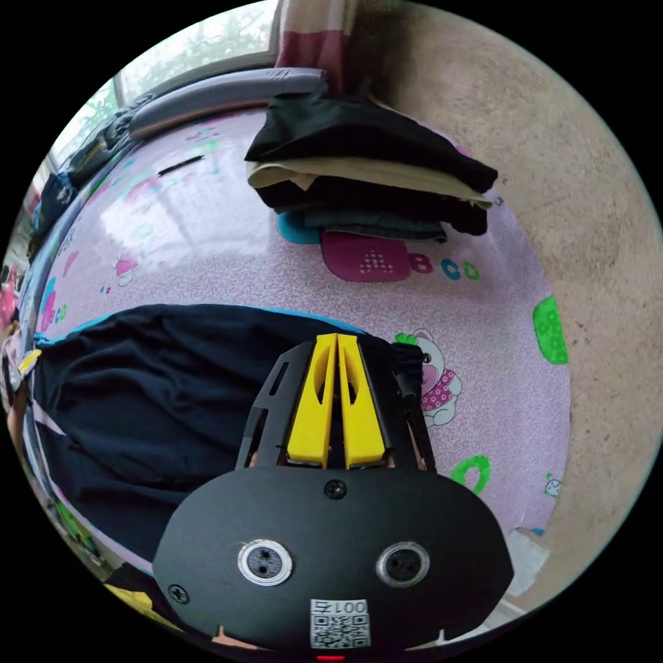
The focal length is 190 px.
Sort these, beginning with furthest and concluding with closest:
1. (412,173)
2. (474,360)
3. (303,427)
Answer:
(474,360), (412,173), (303,427)

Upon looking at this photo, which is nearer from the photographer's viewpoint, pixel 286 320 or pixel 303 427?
pixel 303 427

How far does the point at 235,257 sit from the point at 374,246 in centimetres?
23.0

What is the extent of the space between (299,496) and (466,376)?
1.070ft

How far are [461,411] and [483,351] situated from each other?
12.0 centimetres

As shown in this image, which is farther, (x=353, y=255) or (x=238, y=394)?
(x=353, y=255)

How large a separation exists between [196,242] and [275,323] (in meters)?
0.233

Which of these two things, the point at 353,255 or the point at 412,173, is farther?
the point at 353,255

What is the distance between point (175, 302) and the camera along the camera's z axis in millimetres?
239

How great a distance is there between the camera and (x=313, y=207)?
259mm

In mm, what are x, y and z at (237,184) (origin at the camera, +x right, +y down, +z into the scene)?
(-206, -327, 309)

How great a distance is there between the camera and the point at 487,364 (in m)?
0.284

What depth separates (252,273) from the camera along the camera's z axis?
26.5cm

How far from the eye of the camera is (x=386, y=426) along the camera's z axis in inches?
2.60

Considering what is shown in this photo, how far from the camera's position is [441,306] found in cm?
29.5

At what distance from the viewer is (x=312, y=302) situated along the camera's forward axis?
10.47 inches

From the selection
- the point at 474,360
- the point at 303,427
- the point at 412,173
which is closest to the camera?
the point at 303,427

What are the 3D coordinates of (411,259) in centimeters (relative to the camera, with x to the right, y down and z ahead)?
(13.8, -13.7, 30.9)

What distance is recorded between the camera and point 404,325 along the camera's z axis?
0.906ft

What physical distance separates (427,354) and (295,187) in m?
0.300

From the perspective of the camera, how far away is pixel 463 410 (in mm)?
257

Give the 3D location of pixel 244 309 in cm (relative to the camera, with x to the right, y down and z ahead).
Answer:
(-10.7, -3.3, 21.8)

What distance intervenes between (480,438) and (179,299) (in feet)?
1.787
